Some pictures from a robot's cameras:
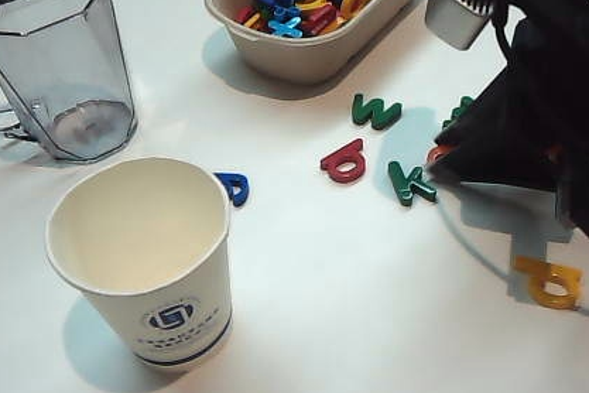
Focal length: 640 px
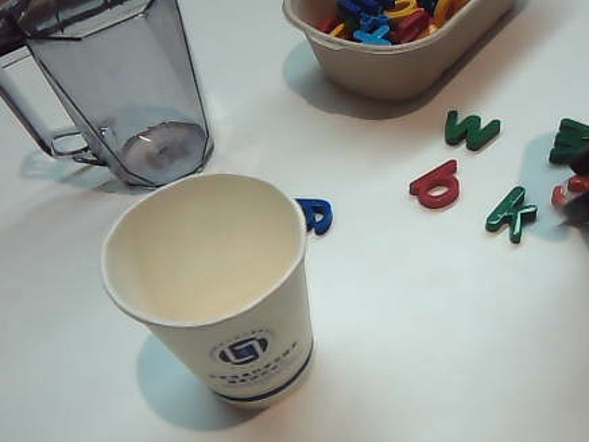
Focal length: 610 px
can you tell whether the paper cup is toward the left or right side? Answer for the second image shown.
left

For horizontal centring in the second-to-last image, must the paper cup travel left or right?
right

